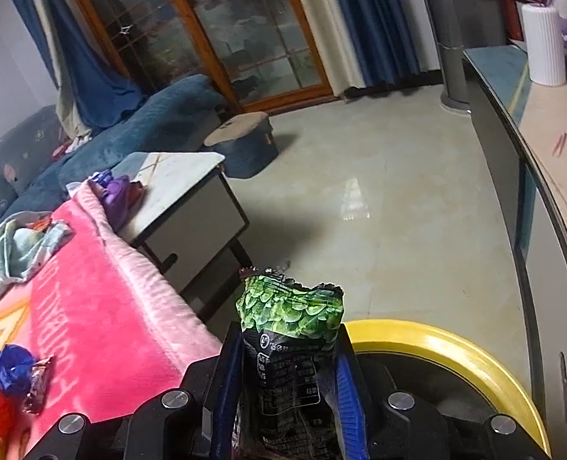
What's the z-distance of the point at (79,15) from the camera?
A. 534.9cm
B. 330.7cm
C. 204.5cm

C

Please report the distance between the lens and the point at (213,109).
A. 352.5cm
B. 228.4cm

B

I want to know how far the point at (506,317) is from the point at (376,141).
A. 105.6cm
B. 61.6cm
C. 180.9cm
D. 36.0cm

A

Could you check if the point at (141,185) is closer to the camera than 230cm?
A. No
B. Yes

B

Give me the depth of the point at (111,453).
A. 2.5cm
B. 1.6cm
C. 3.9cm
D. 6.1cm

D

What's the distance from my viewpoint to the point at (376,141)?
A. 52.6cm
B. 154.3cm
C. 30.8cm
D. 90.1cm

B

